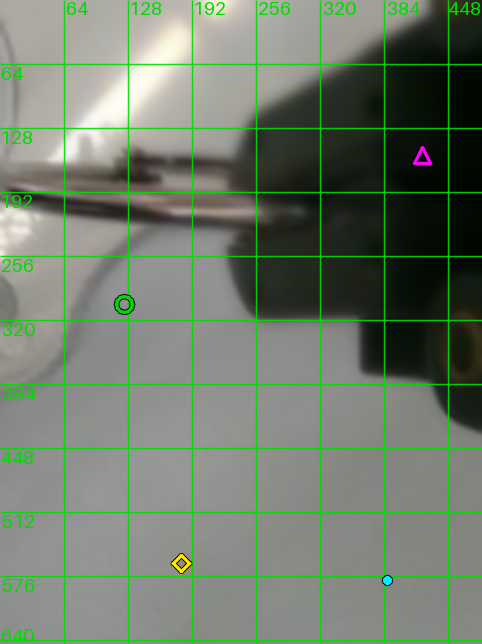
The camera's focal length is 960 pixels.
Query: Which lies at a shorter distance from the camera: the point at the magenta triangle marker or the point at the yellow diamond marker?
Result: the point at the magenta triangle marker
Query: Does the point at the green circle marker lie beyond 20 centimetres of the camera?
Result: yep
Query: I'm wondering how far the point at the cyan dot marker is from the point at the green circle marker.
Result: about 13.1 centimetres
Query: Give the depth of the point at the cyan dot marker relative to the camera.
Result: about 33.0 centimetres
